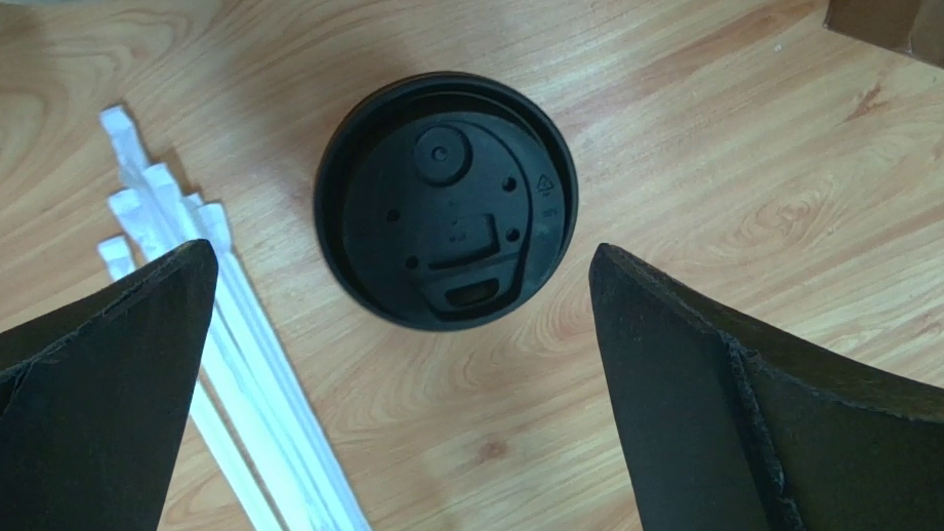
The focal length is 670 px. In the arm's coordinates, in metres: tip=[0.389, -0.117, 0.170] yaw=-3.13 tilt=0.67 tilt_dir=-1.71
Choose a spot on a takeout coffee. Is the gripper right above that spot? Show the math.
Takeout coffee: pixel (446, 201)
Where the gripper would land: (382, 200)
Gap right in the image ≈ 0.020 m
Gap up in the image ≈ 0.000 m
Image right, in the arm's axes = (cos(yaw), sin(yaw)) = (cos(-3.13), sin(-3.13)) = (-1.000, -0.012)
Image up, in the arm's axes = (-sin(yaw), cos(yaw)) = (0.012, -1.000)
Move = gap right * image right + gap up * image up = 0.020 * (-1.000, -0.012) + 0.000 * (0.012, -1.000) = (-0.020, 0.000) m
New position = tip + move = (0.389, -0.117) + (-0.020, 0.000) = (0.369, -0.117) m
Length of the move = sqrt((-0.020)^2 + 0.000^2) = 0.02000 m
Lined up (within 0.02 m)? 0.02000 >= 0.02, so no
